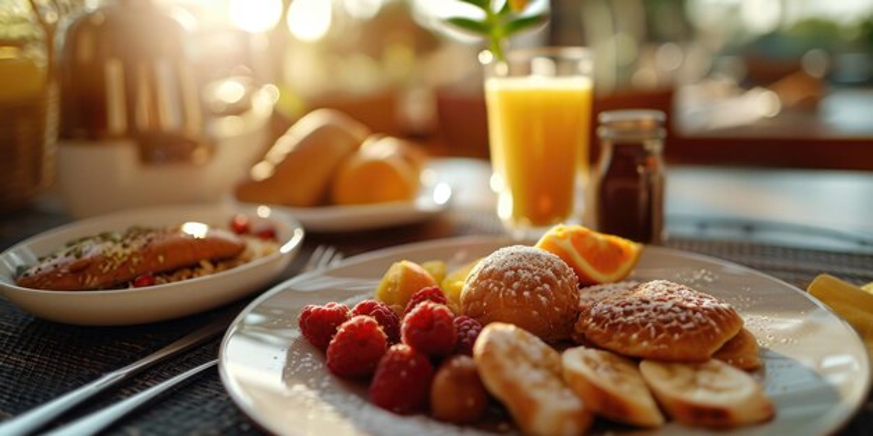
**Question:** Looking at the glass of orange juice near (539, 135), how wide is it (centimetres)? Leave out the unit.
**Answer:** 7.6

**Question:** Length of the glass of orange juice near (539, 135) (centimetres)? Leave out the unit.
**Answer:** 14.3

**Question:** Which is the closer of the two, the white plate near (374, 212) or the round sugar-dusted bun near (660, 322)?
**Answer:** round sugar-dusted bun

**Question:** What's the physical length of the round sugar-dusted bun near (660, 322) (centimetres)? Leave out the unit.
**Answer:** 7.5

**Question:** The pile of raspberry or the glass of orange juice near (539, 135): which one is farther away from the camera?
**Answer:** glass of orange juice

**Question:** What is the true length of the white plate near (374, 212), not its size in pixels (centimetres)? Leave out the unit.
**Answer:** 15.3

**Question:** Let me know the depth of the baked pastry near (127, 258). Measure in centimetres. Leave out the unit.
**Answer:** 51.0

